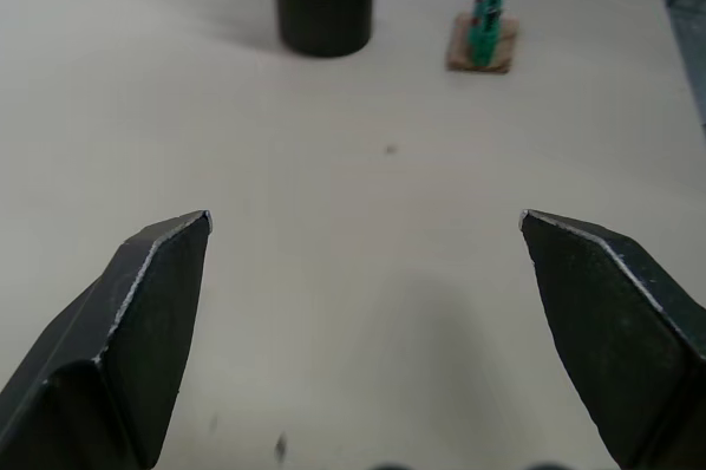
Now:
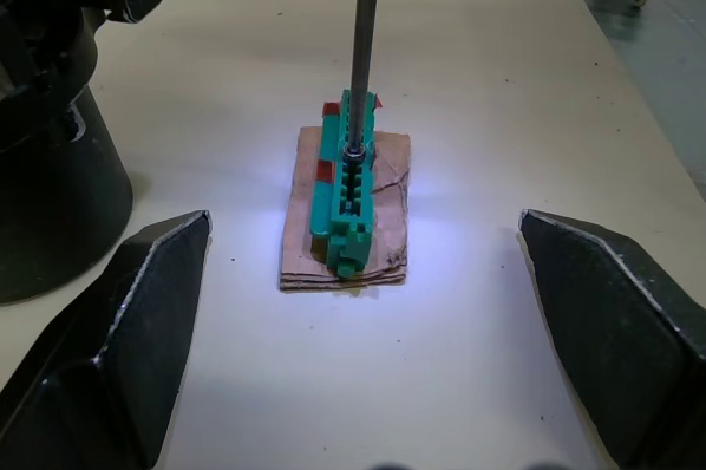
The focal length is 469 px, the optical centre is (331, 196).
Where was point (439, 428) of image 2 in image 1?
[509, 125]
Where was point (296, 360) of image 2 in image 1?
[447, 101]
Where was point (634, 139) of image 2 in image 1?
[642, 42]
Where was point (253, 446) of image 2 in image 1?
[430, 120]
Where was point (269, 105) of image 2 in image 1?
[430, 11]
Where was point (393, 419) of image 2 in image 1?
[489, 121]
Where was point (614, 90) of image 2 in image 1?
[640, 19]
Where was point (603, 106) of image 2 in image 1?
[629, 26]
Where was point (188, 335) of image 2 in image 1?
on the gripper
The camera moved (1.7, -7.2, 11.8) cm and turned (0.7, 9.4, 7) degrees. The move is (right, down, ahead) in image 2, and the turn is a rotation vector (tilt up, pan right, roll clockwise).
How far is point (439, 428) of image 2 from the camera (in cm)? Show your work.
Same point in image 1: (509, 125)
Lens distortion: small
Without the rotation = (509, 125) rotated by (-0.7, -9.4, -7) degrees = (416, 118)
Shift in y = 118 - 428 = -310 px
Pixels from centre = 118 - 196 = -78 px
Depth = (focal length * move down - pixels from centre * move ahead) / shift = (469 * (-7.2) - (-78) * 11.8) / (-310) = (-3376.8 - (-920.4)) / (-310) = -2456.4 / (-310) = 7.9 cm
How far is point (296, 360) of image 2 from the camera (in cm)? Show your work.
Same point in image 1: (447, 101)
Lens distortion: small
Without the rotation = (447, 101) rotated by (-0.7, -9.4, -7) degrees = (356, 101)
Shift in y = 101 - 360 = -259 px
Pixels from centre = 101 - 196 = -95 px
Depth = (focal length * move down - pixels from centre * move ahead) / shift = (469 * (-7.2) - (-95) * 11.8) / (-259) = (-3376.8 - (-1121)) / (-259) = -2255.8 / (-259) = 8.7 cm
